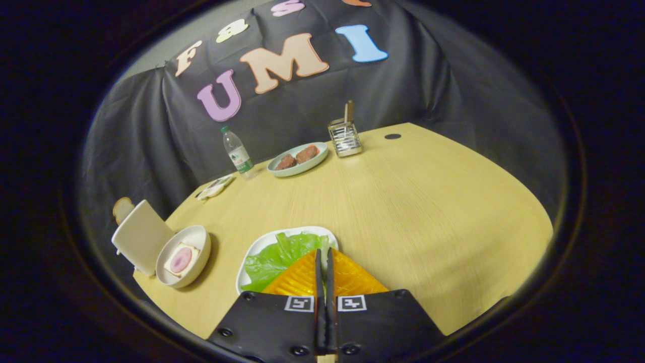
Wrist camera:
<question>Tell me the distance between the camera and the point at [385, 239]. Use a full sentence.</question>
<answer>The distance from the camera to the point at [385, 239] is 19.1cm.</answer>
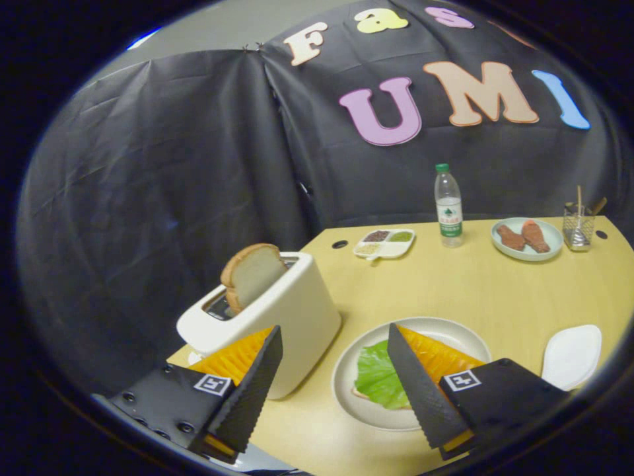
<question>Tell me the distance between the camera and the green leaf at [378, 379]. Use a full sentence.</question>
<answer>The distance from the camera to the green leaf at [378, 379] is 21.4cm.</answer>
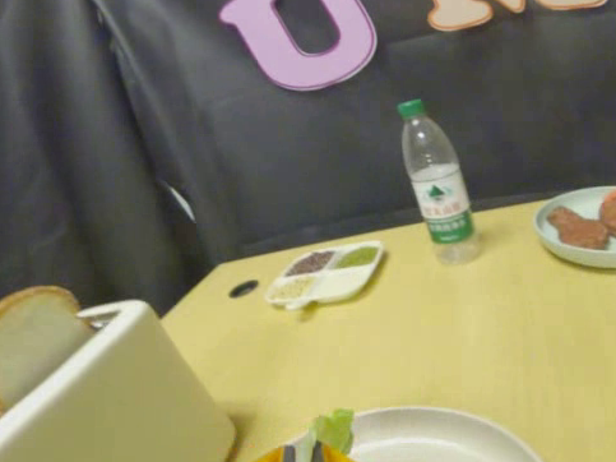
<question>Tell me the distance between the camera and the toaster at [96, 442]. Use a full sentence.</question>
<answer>The distance from the camera to the toaster at [96, 442] is 19.6cm.</answer>
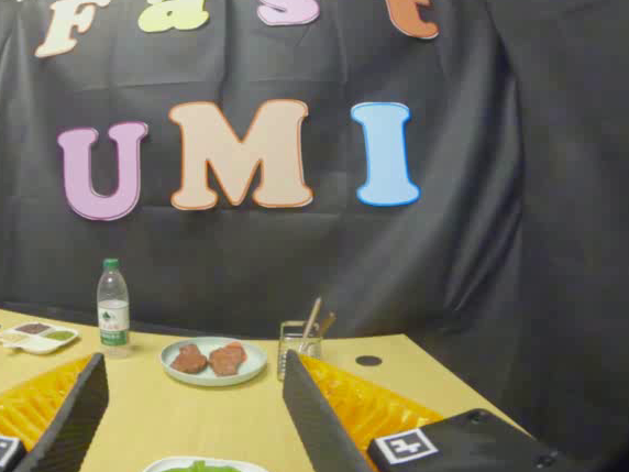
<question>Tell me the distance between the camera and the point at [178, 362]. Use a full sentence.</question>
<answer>The distance from the camera to the point at [178, 362] is 63.7cm.</answer>
